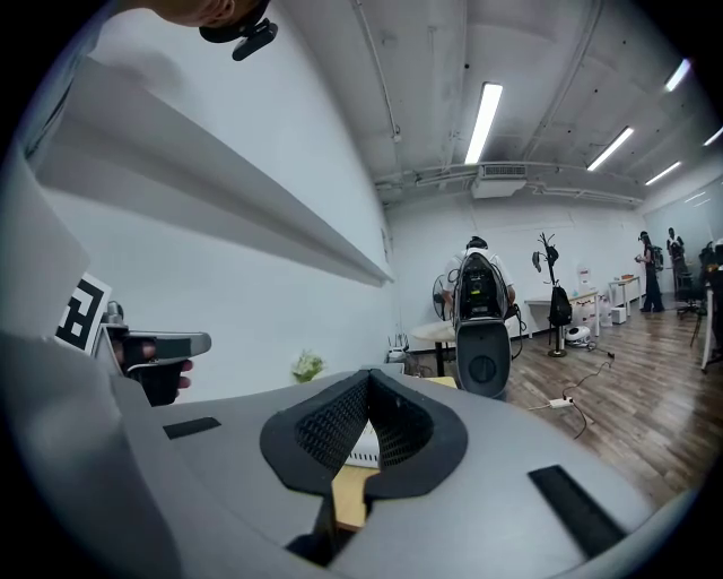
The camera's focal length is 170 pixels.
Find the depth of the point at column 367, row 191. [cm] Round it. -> That's 191 cm.
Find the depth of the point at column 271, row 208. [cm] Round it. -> That's 54 cm.
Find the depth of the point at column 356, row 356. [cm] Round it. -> That's 127 cm.
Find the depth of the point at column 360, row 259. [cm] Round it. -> That's 138 cm.
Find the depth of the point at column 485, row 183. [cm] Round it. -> That's 232 cm.
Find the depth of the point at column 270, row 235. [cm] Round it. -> That's 59 cm.
